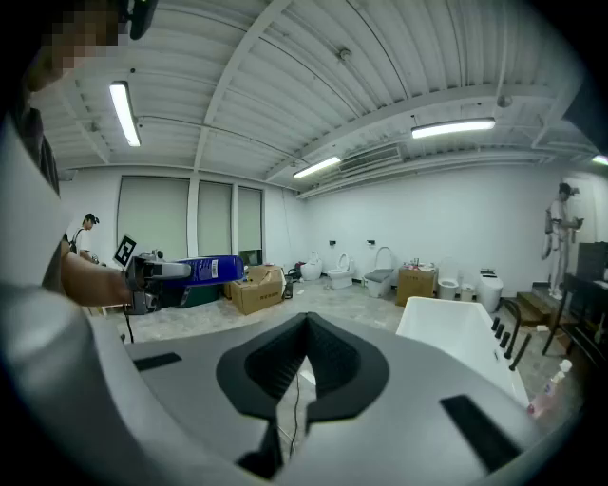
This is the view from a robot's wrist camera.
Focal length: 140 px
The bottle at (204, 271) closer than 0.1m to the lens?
no
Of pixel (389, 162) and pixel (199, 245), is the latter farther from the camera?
yes
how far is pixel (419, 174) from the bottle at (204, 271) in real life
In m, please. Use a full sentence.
The distance from the bottle at (204, 271) to pixel (419, 174) is 3.62m.
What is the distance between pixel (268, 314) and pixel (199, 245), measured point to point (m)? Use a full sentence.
The distance separating pixel (268, 314) and pixel (199, 245) is roughly 2.25m.
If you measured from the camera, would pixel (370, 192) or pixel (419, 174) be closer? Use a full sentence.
Of pixel (370, 192) and pixel (419, 174), the one in front from the camera's view is pixel (419, 174).
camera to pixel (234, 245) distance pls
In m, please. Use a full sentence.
Measured from the camera, pixel (234, 245) is 3.25m away.
